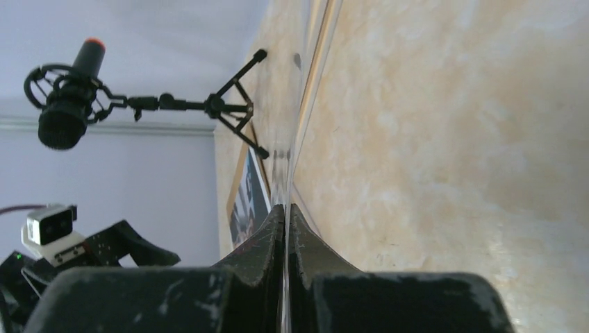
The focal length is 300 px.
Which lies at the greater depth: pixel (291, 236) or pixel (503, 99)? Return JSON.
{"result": "pixel (503, 99)"}
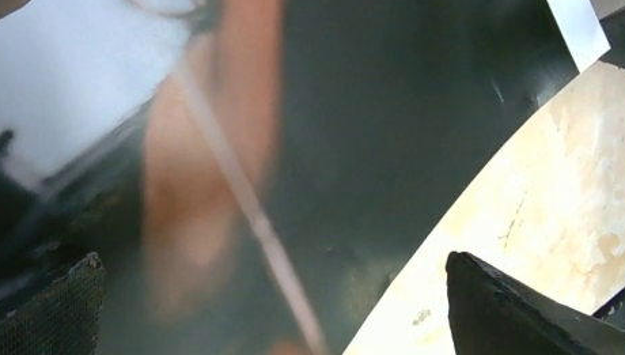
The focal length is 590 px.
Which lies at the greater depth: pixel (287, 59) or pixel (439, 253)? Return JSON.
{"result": "pixel (439, 253)"}
